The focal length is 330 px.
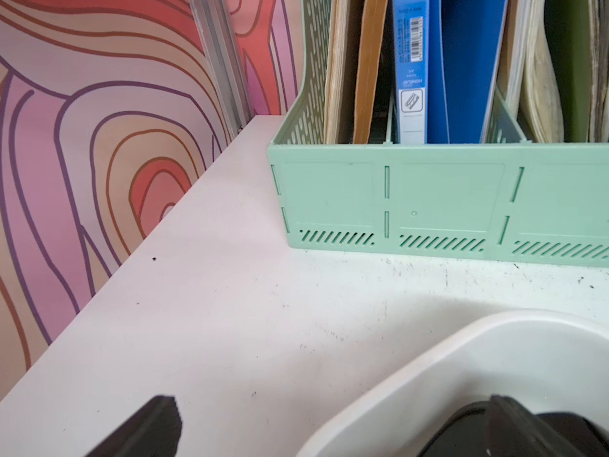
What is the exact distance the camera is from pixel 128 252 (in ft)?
1.226

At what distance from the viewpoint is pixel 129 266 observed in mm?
299

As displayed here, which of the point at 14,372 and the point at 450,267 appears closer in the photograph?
the point at 450,267

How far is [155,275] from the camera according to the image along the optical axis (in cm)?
28.5

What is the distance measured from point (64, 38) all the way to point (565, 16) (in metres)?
0.379

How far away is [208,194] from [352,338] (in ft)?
0.739

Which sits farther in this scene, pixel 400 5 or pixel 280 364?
pixel 280 364

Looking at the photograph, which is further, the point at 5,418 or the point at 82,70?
the point at 82,70

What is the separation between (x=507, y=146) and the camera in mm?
182

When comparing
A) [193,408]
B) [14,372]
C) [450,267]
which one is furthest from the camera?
[14,372]

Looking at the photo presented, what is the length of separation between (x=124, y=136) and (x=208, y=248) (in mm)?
160

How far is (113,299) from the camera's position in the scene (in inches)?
10.71

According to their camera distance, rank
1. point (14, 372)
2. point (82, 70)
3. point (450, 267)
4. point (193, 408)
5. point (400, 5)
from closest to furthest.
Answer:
point (400, 5) → point (193, 408) → point (450, 267) → point (14, 372) → point (82, 70)

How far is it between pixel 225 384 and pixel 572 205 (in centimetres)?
23.9

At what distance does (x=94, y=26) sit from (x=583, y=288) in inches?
17.70

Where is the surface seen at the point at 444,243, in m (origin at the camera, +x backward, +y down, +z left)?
(-0.236, 0.010, -0.104)

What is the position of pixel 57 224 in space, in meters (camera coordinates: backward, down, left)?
(-0.304, -0.003, 0.214)

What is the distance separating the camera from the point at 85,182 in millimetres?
324

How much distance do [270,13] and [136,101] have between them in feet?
0.667

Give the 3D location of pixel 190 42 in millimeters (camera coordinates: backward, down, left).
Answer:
(-438, -224, 145)

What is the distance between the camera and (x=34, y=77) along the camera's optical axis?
0.278m

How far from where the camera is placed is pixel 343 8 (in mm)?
209

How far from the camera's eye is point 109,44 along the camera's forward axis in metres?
0.334
